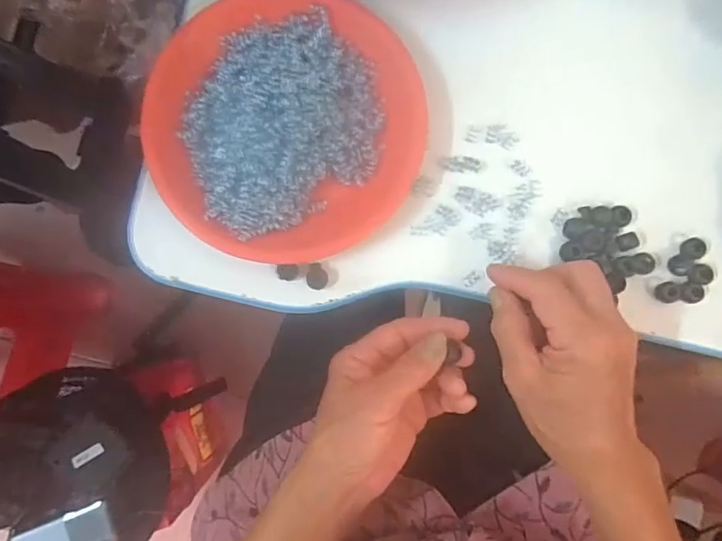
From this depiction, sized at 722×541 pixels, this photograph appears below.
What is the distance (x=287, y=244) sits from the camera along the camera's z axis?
1.250ft

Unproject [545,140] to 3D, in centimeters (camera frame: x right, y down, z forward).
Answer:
(13.8, -9.8, 39.6)

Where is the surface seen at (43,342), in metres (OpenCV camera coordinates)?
(-0.541, 0.123, 0.856)

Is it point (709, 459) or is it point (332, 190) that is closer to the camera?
point (332, 190)

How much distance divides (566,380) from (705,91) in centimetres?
26.4

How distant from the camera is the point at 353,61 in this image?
37.7 centimetres

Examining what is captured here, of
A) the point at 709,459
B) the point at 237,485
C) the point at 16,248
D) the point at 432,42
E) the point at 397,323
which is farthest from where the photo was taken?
the point at 16,248

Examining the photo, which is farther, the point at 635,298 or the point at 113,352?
the point at 113,352

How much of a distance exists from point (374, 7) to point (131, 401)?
0.552 m

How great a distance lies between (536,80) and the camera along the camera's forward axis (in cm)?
40.0

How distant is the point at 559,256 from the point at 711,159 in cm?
13.4

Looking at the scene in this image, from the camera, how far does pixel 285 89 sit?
0.351m

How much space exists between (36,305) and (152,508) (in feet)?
1.416

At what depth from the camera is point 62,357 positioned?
35.06 inches

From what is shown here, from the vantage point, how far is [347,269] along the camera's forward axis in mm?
383

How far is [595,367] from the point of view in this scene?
293mm

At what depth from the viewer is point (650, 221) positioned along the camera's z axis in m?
0.392

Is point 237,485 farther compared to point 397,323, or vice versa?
point 237,485

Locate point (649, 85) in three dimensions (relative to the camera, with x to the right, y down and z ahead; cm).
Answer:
(21.9, -14.1, 40.6)

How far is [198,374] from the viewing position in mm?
950

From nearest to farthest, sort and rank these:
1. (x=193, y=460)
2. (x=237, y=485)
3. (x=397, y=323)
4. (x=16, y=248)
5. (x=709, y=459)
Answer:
1. (x=397, y=323)
2. (x=237, y=485)
3. (x=193, y=460)
4. (x=709, y=459)
5. (x=16, y=248)

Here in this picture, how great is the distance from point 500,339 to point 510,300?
26 millimetres

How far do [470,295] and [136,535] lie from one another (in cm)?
52.9
